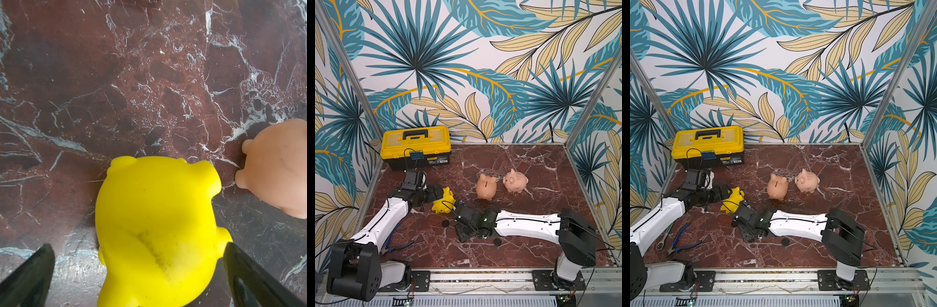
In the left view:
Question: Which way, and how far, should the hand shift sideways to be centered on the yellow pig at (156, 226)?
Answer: right: 1.3cm

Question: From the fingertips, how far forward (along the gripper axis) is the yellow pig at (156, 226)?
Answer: 2.1cm

